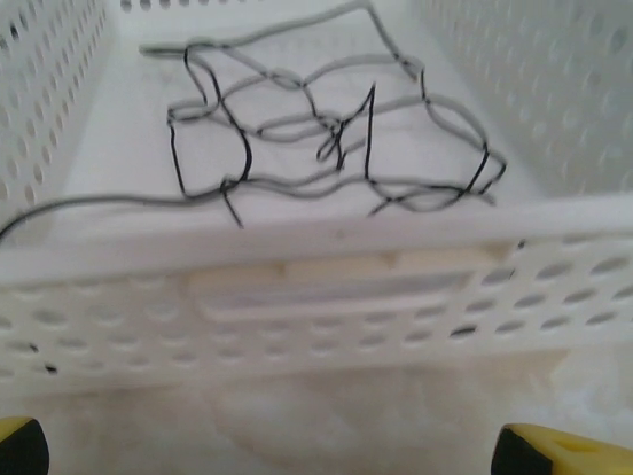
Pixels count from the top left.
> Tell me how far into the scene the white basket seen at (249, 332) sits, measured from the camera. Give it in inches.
about 5 inches
